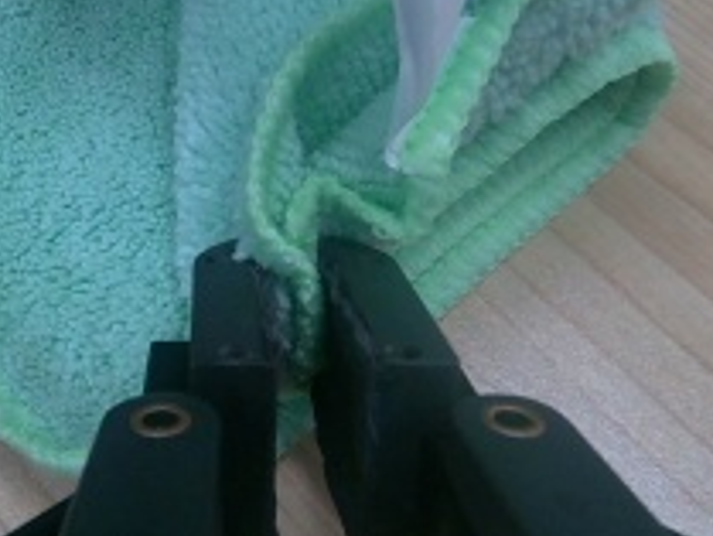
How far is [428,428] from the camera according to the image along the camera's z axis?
0.244 ft

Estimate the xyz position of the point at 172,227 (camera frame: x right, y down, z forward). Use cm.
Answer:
(-2.8, -0.6, 11.0)

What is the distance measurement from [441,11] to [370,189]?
25 mm

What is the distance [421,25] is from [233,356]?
41mm

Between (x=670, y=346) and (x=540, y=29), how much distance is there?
0.175ft

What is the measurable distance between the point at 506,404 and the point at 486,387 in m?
0.043

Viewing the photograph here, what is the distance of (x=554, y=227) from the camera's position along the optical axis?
0.370ft

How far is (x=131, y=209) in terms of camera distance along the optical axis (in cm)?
11.2

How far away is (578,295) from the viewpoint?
0.401ft

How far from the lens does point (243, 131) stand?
111 mm

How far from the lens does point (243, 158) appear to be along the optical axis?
0.344 ft

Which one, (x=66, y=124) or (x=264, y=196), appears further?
(x=66, y=124)

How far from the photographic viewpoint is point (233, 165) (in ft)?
0.357

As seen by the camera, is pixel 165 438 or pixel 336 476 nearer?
pixel 165 438

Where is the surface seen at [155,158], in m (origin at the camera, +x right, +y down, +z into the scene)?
(-0.033, -0.018, 0.118)

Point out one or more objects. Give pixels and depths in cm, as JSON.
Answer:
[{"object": "soft green microfibre cloth", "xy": [66, 141], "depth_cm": 12.0}]

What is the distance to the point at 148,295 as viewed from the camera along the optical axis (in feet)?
0.337

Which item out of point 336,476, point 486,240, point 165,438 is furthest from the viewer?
point 486,240
